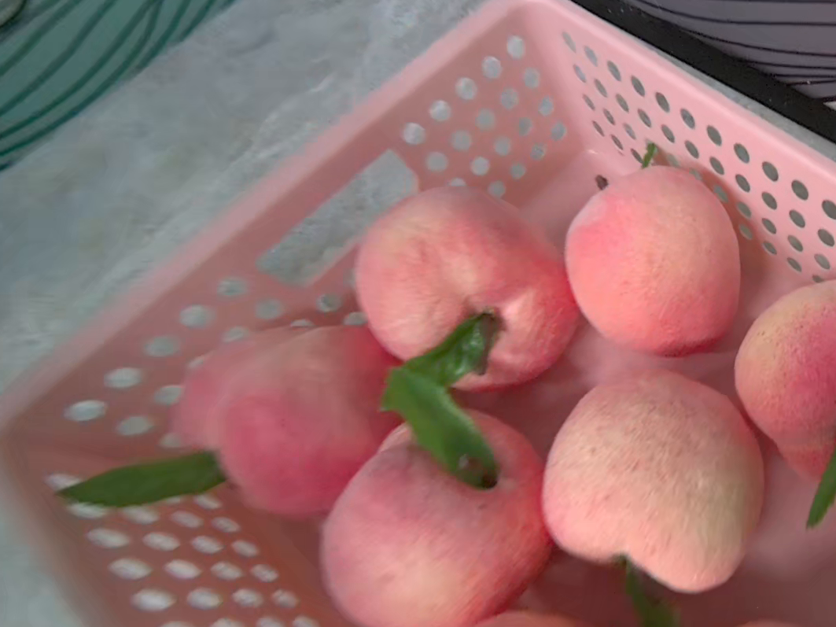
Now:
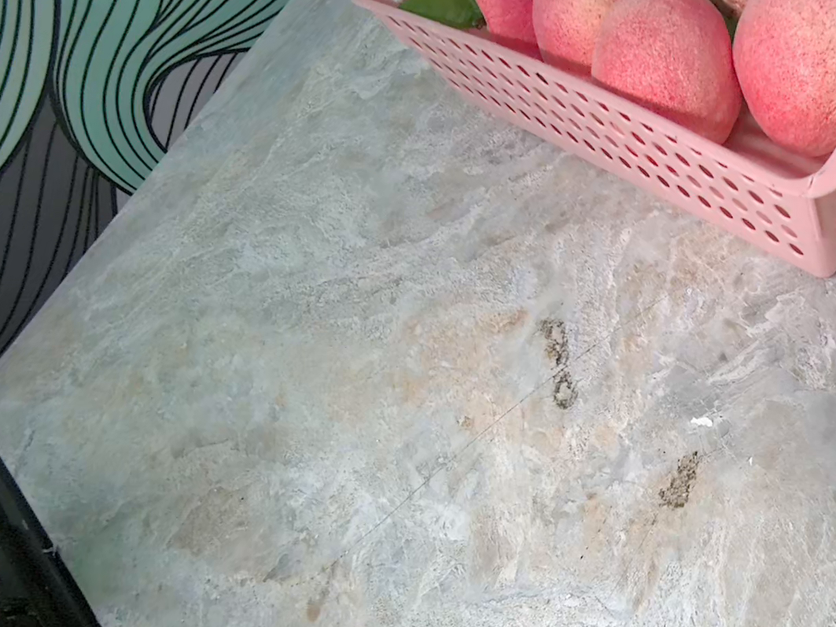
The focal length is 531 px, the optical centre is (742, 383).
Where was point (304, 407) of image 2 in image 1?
out of view
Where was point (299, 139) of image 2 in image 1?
out of view
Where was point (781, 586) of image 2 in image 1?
out of view
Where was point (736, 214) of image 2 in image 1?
out of view
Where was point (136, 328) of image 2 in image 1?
out of view
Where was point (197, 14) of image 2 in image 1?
out of view
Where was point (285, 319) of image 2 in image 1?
out of view
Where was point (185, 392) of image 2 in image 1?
out of view
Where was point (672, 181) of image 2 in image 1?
out of view
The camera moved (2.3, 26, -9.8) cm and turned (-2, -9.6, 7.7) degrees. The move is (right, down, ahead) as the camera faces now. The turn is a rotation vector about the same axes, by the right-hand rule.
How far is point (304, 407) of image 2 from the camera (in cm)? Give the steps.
In image 1: out of view, so can't triangulate
Depth by eye: about 34.0 cm
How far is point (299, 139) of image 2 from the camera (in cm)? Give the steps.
In image 1: out of view, so can't triangulate
Depth by eye: about 43.5 cm
